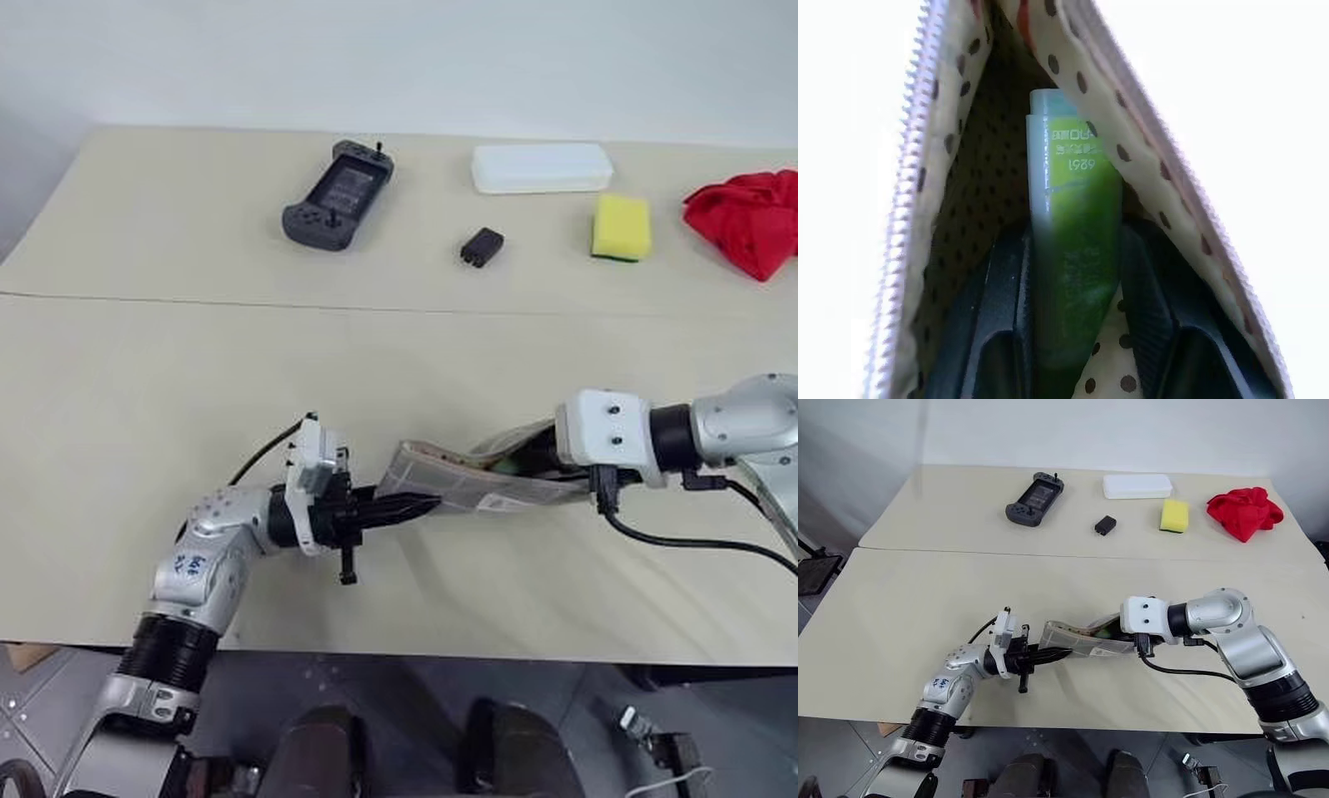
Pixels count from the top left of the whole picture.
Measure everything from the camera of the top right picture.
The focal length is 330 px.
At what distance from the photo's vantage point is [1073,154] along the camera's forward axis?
7.7cm

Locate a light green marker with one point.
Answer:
(1071, 250)

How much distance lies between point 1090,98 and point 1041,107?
0.040 ft

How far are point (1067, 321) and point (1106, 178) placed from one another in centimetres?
3.7

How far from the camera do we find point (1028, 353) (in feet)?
0.211

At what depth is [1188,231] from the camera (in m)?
0.061

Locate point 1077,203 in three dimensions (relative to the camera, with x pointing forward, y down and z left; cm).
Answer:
(7.9, 0.1, -0.5)

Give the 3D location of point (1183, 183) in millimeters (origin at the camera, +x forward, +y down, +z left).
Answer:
(56, -3, -21)

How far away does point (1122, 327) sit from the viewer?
0.081m

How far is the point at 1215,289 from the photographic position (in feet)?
0.196

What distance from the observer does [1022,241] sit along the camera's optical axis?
0.238 feet

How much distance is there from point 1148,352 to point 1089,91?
0.182 feet

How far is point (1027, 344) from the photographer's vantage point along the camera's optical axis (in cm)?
6.4

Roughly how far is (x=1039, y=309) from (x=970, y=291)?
0.084ft

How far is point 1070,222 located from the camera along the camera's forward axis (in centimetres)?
7.9
